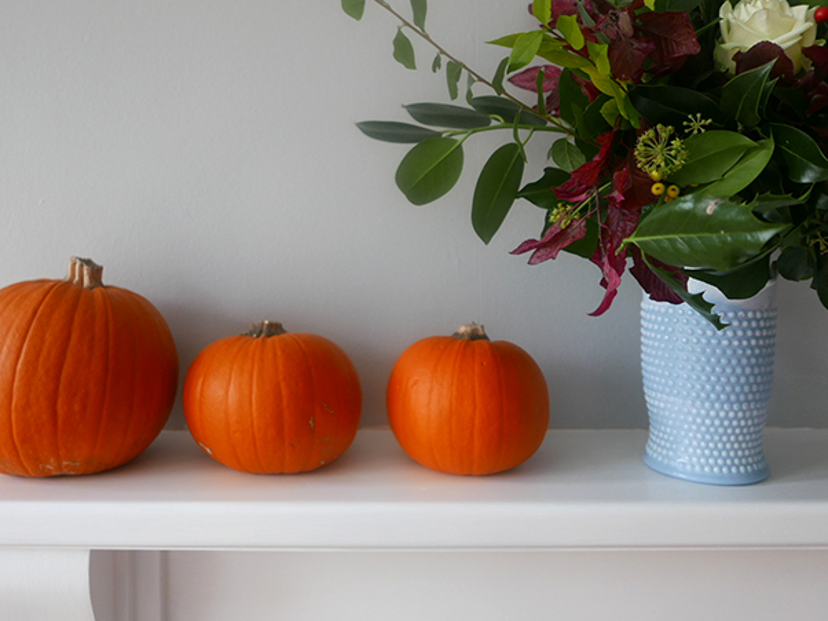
Query: How much distance separates the camera from the hobnail textured vase located at column 707, row 387? [centimeters] A rough figure will do.
Result: Depth: 55 centimetres.
Query: How distant is the medium orange pumpkin located at column 61, row 376 from the spot at column 354, row 338? [centimeters] A rough figure will do.
Result: Straight line: 25 centimetres.
Query: Is the separation between the medium orange pumpkin located at column 61, row 376 and the camera under 100 centimetres? Yes or no?
Result: Yes.
Query: Need depth of the spot at column 564, row 328 from the camera. [centimeters] A rough figure will do.
Result: Around 69 centimetres.
